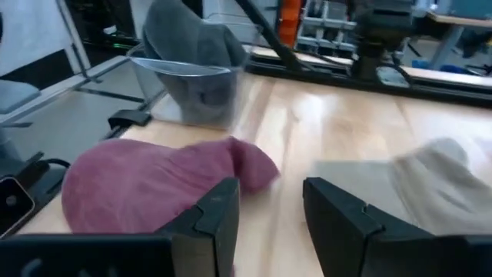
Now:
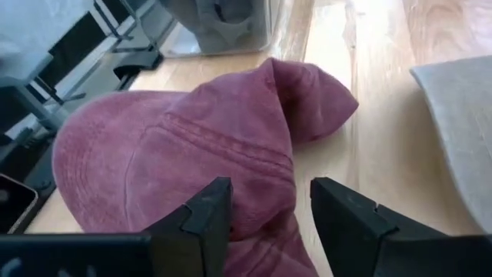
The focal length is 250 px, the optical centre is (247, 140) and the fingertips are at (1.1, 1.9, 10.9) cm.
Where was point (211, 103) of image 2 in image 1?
[192, 156]
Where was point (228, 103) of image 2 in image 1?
[203, 157]
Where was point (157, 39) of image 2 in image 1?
[149, 103]
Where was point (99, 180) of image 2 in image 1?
[104, 195]
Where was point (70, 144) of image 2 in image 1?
[83, 169]
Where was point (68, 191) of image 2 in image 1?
[71, 202]
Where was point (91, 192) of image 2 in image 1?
[94, 204]
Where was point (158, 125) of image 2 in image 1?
[156, 164]
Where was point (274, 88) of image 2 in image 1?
[231, 154]
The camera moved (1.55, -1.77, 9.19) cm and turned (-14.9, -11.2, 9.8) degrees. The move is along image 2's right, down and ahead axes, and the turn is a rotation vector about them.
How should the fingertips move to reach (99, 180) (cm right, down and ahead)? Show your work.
In image 1: (104, 195)
Lens distortion: small
Without the rotation = (104, 195) rotated by (14.9, 11.2, -9.8) degrees = (171, 144)
Parallax in x = 171 − 99 = 72 px
Pixels from centre = 171 − 247 = -76 px
Depth = (focal length × move right − pixels from centre × move ahead) / parallax = (250 × 1.55 − (-76) × 9.19) / 72 = (387.5 − (-698.44)) / 72 = 1085.94 / 72 = 15.1 cm
Right of the camera = (x − centre x) × depth / focal length = (99 − 247) × 15.1 / 250 = -8.9 cm
Down from the camera = (y − centre y) × depth / focal length = (180 − 140) × 15.1 / 250 = 2.4 cm
From the fingertips = (right, down, depth) − fingertips = (-8.9, 2.4, 15.1) − (1.1, 1.9, 10.9) = (-10.0, 0.5, 4.2) cm
Would the fingertips close on that exact spot? no
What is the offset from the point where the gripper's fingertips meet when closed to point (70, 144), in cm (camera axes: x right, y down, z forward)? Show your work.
In image 1: (83, 169)
Lens distortion: small
Without the rotation = (83, 169) rotated by (14.9, 11.2, -9.8) degrees = (148, 125)
Parallax in x = 148 − 70 = 78 px
Pixels from centre = 148 − 247 = -99 px
Depth = (focal length × move right − pixels from centre × move ahead) / parallax = (250 × 1.55 − (-99) × 9.19) / 78 = (387.5 − (-909.81)) / 78 = 1297.31 / 78 = 16.6 cm
Right of the camera ≈ -11.9 cm
Down from the camera ≈ 0.3 cm
From the fingertips = (right, down, depth) − fingertips = (-11.9, 0.3, 16.6) − (1.1, 1.9, 10.9) = (-13.0, -1.6, 5.7) cm
Would the fingertips close on that exact spot? no
